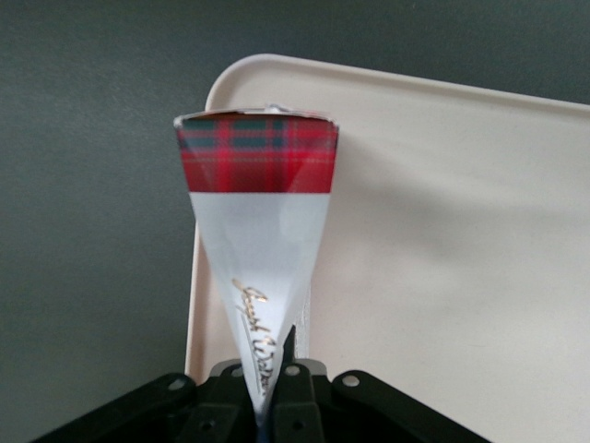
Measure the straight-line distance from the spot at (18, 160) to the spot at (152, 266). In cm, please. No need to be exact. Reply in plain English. As the crow flies, the spot at (18, 160) to the spot at (152, 266) is 10 centimeters.
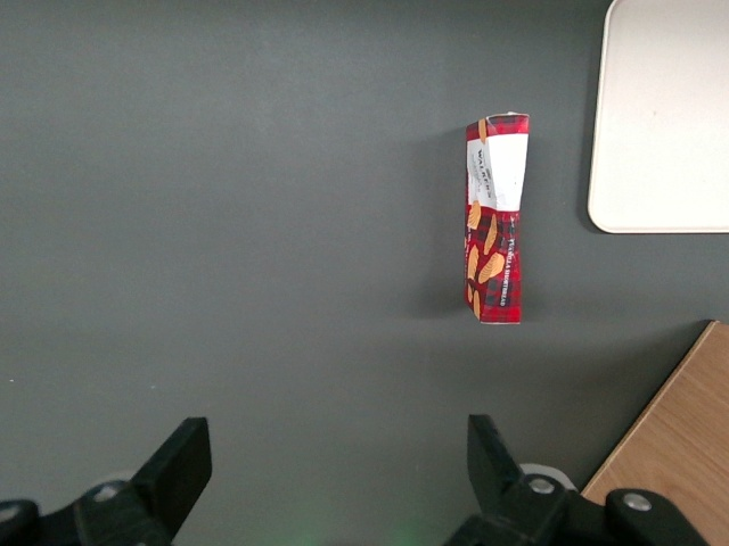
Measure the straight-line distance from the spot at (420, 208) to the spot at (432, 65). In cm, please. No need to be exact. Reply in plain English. As the crow flies, the spot at (420, 208) to the spot at (432, 65) is 16 centimeters.
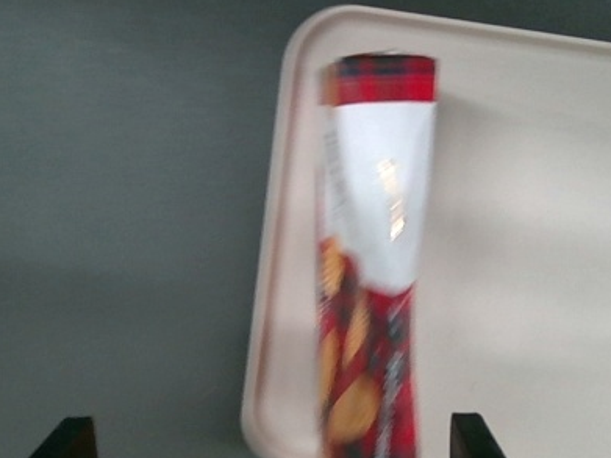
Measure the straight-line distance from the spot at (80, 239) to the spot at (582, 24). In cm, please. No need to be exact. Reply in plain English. As the crow flies, the spot at (80, 239) to the spot at (582, 24) is 30 centimeters.
